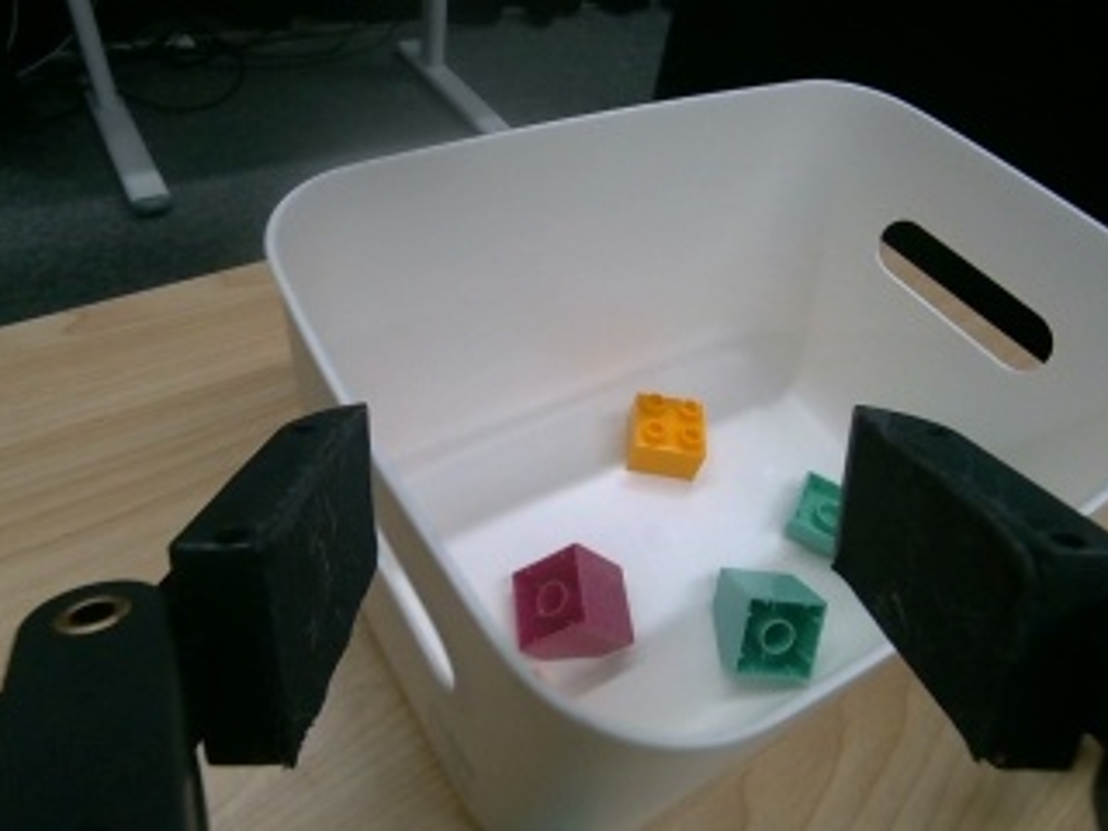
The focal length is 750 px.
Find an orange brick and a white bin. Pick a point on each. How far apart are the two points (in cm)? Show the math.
Orange brick: at (669, 431), depth ≈ 33.3 cm
White bin: at (528, 261), depth ≈ 28.2 cm
Gap in the image plane ≈ 9.0 cm
Depth gap = 33.3 - 28.2 = 5.1 cm
Distance = sqrt(gap in the image plane^2 + depth gap^2) = sqrt(9.0^2 + 5.1^2) = 10.3 cm
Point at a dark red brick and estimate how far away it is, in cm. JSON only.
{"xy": [573, 604], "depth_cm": 26.0}
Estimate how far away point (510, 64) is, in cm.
202.8
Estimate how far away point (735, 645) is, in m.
0.279
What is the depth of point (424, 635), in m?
0.192
